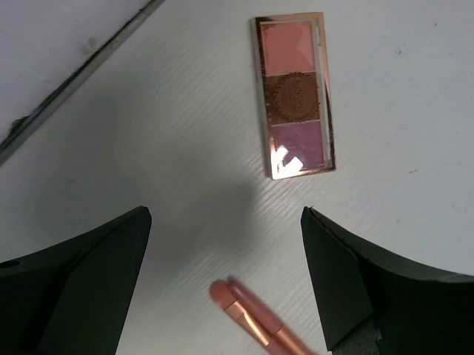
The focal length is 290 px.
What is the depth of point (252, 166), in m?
0.199
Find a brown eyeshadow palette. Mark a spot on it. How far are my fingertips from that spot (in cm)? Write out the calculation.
Where the fingertips would meet: pixel (224, 214), depth ≈ 14.9 cm
Brown eyeshadow palette: pixel (292, 59), depth ≈ 18.8 cm
Forward = object depth - fingertip depth = 18.8 - 14.9 = 3.9 cm
Right of the fingertips ≈ 4.2 cm
Down from the fingertips ≈ -9.6 cm
Straight-line distance = √(forward² + right² + down²) = √(3.9² + 4.2² + (-9.6)²) = 11.2 cm
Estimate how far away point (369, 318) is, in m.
0.075
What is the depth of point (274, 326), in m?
0.208
